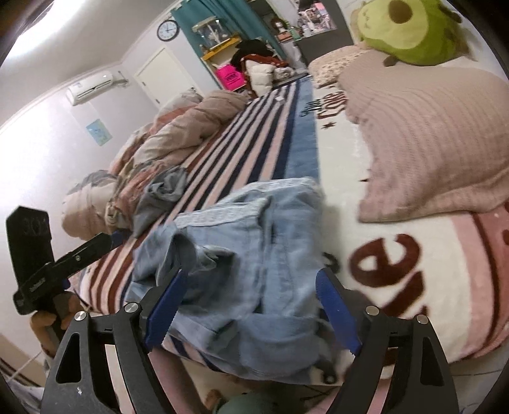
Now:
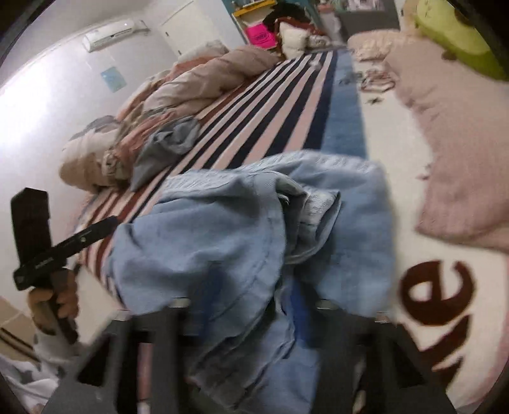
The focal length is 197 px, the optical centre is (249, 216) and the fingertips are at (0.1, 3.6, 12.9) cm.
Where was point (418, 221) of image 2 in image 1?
[360, 214]
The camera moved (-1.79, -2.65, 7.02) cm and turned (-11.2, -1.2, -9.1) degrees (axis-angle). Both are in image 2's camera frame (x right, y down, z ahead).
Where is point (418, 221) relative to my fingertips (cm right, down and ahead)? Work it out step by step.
Same point in image 1: (360, 214)
Lens distortion: too large to triangulate
Depth ~ 13.3 cm
Right of the camera ~ 15.8 cm
Down from the camera ~ 0.5 cm
Offset = (right, down, depth) - fingertips = (15.8, 0.5, 13.3) - (0.1, 3.6, 12.9) = (15.7, -3.1, 0.4) cm
Between the fingers? no
